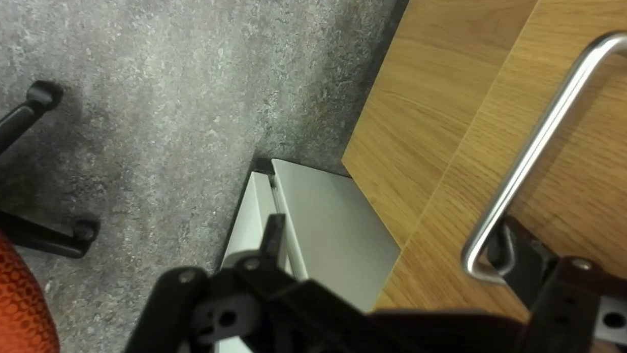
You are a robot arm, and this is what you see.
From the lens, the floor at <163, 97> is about 86.0 cm away.
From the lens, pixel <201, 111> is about 88.6 cm away.
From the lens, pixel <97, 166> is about 90.0 cm away.
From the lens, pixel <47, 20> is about 76.3 cm away.
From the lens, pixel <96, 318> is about 106.1 cm away.
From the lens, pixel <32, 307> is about 49.4 cm away.
